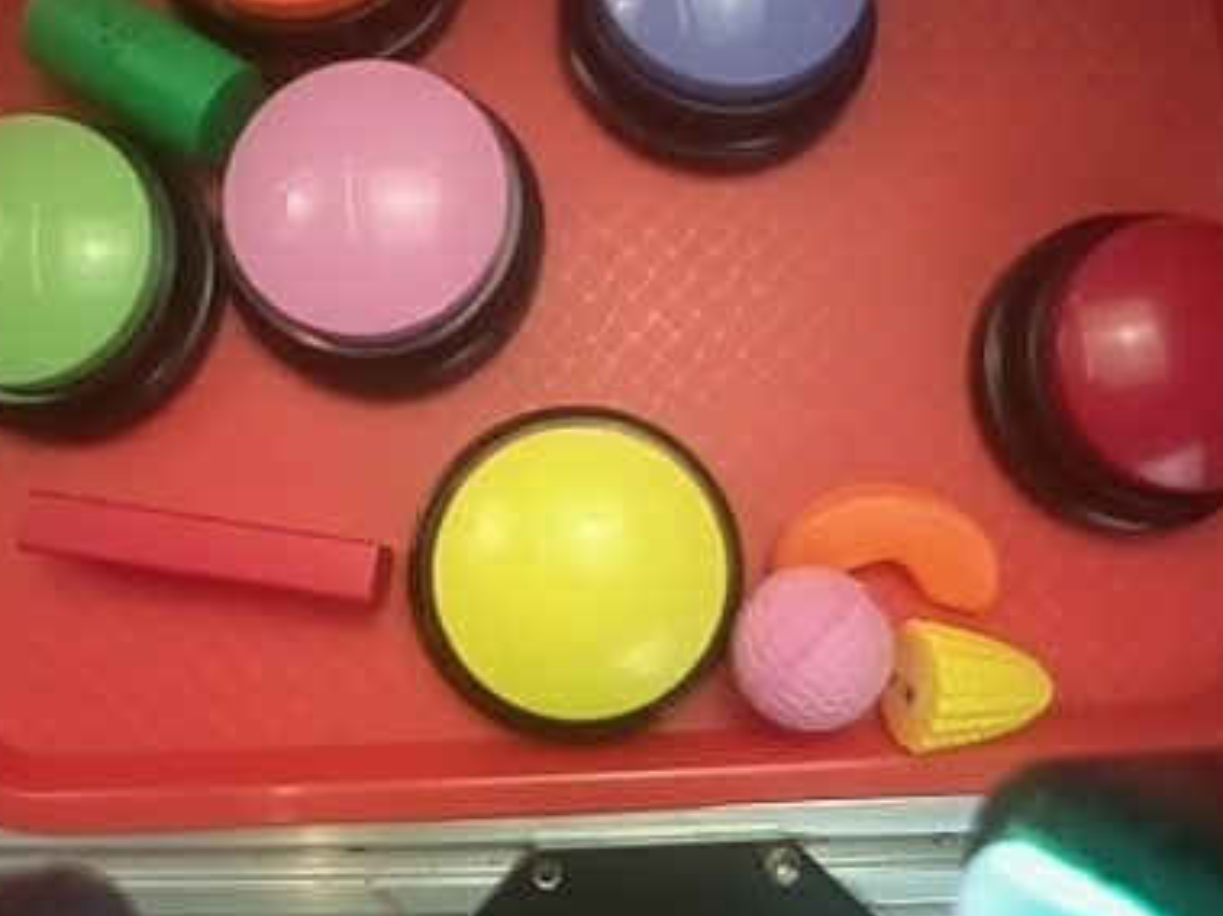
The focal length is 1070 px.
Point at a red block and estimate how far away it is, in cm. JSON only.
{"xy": [208, 549], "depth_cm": 26.3}
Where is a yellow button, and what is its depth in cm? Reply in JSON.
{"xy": [576, 562], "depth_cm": 24.6}
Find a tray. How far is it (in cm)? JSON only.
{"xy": [882, 382], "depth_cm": 28.5}
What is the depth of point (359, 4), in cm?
26.5
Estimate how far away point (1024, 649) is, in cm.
28.0
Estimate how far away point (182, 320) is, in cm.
26.5
